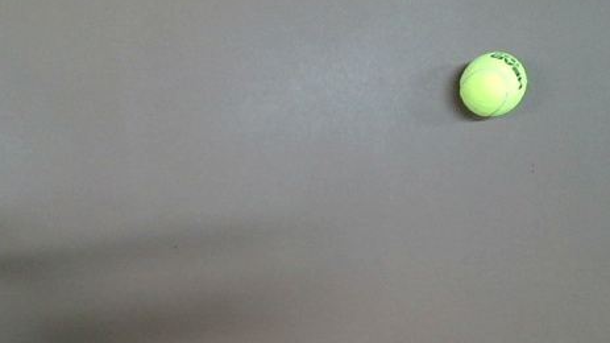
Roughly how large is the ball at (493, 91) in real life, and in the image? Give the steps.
Real size ≈ 6.6 cm
Endpoints: (493, 52), (493, 116)
Size in the image = 116 - 52 = 64 px
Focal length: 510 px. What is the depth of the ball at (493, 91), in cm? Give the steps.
Depth = focal length * real size / size in the image = 510 * 6.6 / 64 = 52.6 cm
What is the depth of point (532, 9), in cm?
56.3
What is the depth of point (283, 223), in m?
0.611
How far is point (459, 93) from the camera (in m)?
0.580
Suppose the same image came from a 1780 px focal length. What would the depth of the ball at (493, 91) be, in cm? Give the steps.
Depth = focal length * real size / size in the image = 1780 * 6.6 / 64 = 183.6 cm
